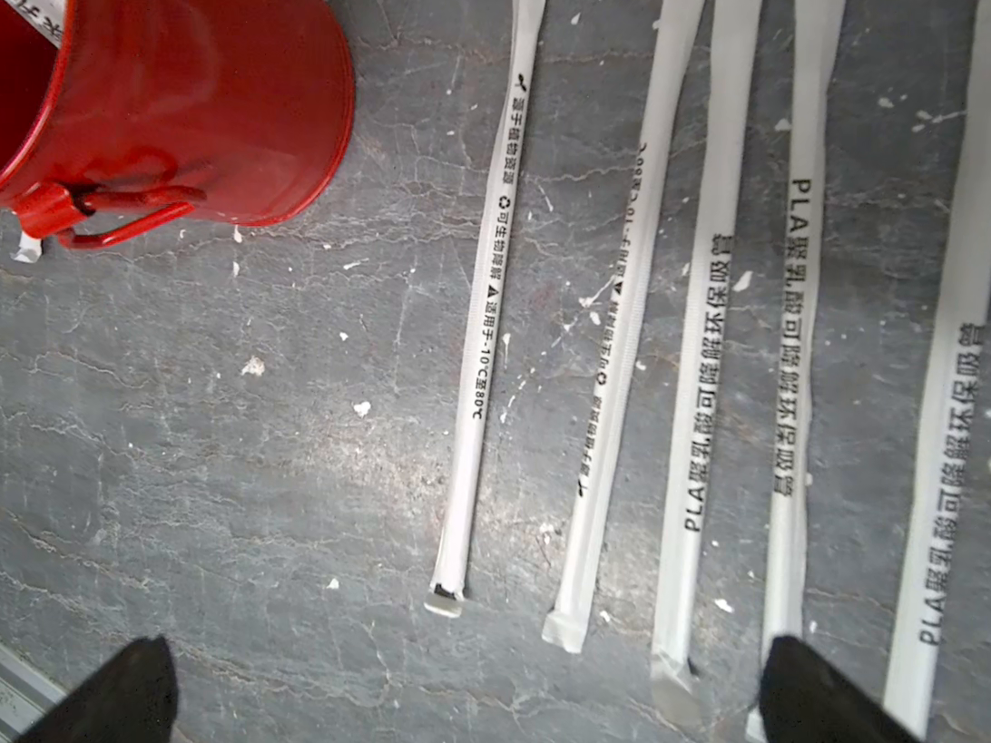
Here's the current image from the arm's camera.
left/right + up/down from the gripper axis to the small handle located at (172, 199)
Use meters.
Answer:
Left 0.083 m, then up 0.041 m.
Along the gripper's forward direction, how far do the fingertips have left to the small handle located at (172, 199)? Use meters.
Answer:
0.098 m.
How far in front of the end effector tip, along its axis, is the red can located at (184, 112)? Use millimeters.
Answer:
99 mm.
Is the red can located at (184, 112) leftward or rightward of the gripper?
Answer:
Left.
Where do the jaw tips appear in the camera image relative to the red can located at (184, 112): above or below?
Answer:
Below.
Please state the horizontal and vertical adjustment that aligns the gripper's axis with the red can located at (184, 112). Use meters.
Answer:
Left 0.076 m, then up 0.062 m.
